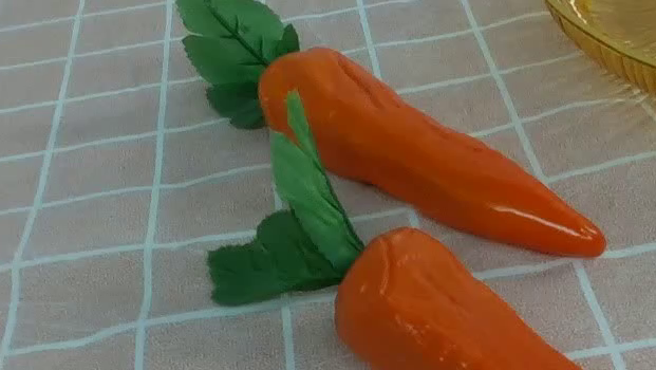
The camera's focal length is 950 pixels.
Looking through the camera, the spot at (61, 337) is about 12.3 inches away.
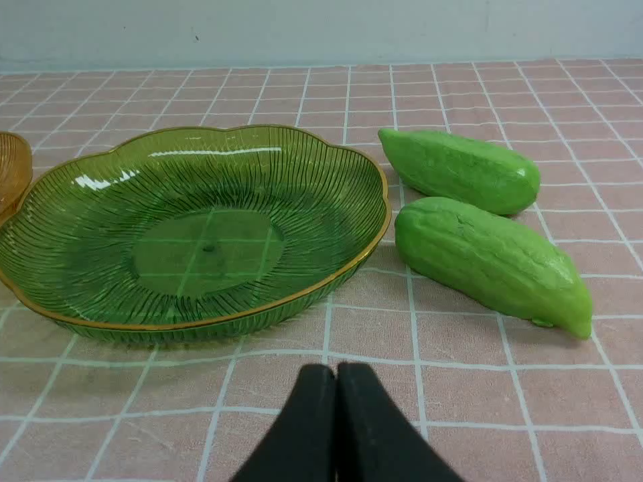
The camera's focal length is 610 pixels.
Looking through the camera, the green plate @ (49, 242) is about 15.6 inches away.
